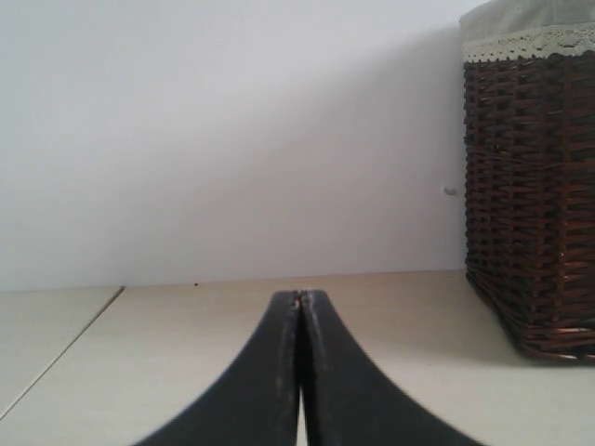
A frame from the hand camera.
Depth estimate for the basket located at (x=535, y=186), please. Answer: 16.8 in
From this vantage point, how far off is pixel (x=190, y=352)? Answer: 20.5 in
Is the gap between the camera and pixel (x=419, y=382) smaller than 30 in? Reply YES or NO. Answer: YES
Could you figure out which of pixel (x=425, y=37) and pixel (x=544, y=293) is farther away? Answer: Pixel (x=425, y=37)
Who's closer to the camera, pixel (x=162, y=398) or pixel (x=406, y=126)? Answer: Pixel (x=162, y=398)
Under 60 in from the camera, pixel (x=88, y=181)? Reply YES or NO. Answer: YES
